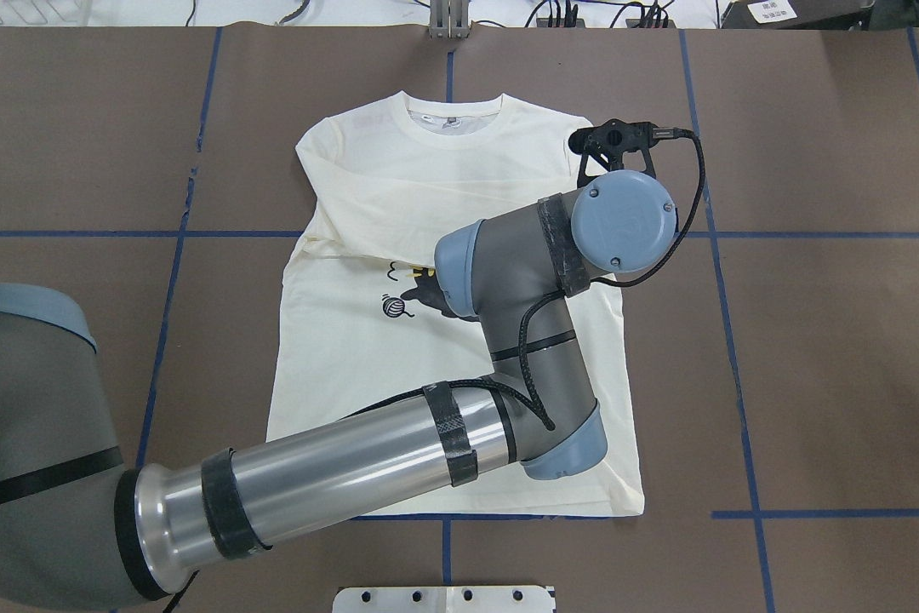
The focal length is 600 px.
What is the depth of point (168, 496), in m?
0.42
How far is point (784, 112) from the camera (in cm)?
98.2
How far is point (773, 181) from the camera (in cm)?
93.8
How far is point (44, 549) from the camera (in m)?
0.39
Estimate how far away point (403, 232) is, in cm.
89.3
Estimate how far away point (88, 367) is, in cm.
44.2
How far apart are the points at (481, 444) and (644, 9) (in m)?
1.03
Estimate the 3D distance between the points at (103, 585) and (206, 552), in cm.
6.4
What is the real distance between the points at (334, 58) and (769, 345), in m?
0.83
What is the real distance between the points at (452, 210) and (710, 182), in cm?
41.1
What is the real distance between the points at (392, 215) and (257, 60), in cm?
38.6
